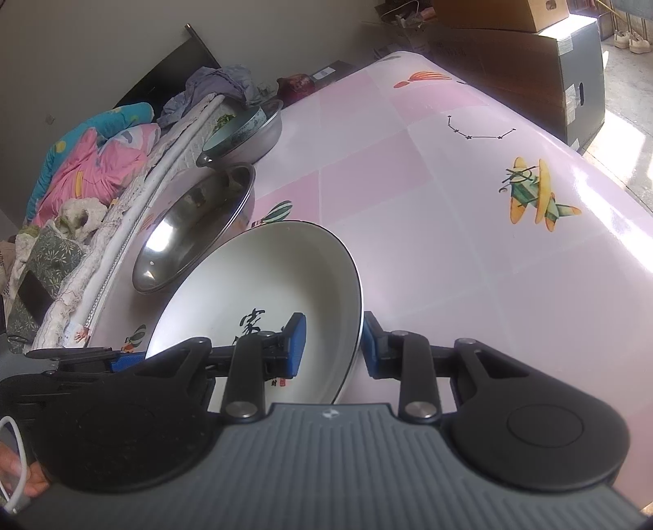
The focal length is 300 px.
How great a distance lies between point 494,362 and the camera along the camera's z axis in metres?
0.072

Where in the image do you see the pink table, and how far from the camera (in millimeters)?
[449, 204], 202 millimeters

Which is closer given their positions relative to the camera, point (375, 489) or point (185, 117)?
point (375, 489)

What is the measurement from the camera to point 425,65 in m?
0.459

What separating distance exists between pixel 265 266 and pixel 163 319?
91 millimetres

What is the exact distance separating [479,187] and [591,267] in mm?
99

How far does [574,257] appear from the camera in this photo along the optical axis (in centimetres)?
13.0

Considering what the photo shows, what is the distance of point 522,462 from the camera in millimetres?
35

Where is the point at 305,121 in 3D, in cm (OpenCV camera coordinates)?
(-3.9, -20.1, 45.4)

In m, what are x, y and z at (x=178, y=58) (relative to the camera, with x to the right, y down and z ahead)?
(-0.976, -1.223, 1.507)

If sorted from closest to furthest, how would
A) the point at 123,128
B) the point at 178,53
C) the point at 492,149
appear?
the point at 492,149
the point at 123,128
the point at 178,53

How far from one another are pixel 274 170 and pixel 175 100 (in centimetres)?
159.2

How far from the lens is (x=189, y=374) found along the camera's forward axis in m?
0.067

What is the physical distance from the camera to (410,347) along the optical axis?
0.088 meters

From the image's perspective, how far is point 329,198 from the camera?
27.7 centimetres

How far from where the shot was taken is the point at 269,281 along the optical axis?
0.667ft

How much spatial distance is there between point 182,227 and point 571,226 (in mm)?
430

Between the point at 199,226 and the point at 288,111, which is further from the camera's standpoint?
the point at 288,111
